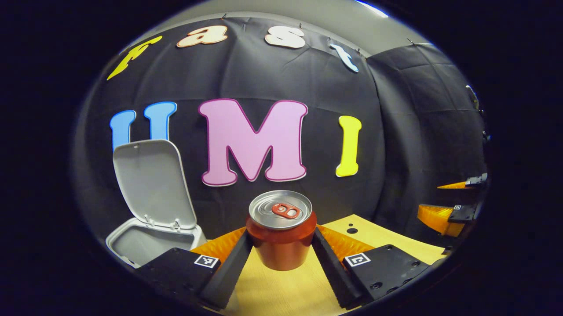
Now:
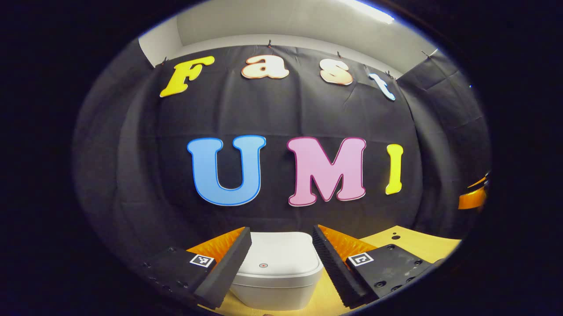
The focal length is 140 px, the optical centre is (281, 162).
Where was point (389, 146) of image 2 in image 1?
[342, 118]
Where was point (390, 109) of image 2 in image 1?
[349, 79]
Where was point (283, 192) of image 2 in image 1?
[197, 169]
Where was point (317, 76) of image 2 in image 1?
[260, 39]
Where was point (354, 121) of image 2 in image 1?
[294, 83]
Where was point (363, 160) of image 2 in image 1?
[302, 130]
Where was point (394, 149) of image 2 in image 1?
[349, 122]
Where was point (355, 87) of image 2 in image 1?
[306, 51]
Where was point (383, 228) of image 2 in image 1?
[335, 218]
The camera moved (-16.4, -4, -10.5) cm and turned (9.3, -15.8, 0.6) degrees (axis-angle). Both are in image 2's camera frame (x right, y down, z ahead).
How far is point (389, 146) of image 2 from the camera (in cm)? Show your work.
In image 1: (342, 118)
Lens distortion: too large to triangulate
Depth ≈ 55.2 cm
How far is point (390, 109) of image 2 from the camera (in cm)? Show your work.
In image 1: (349, 79)
Lens distortion: too large to triangulate
Depth ≈ 55.8 cm
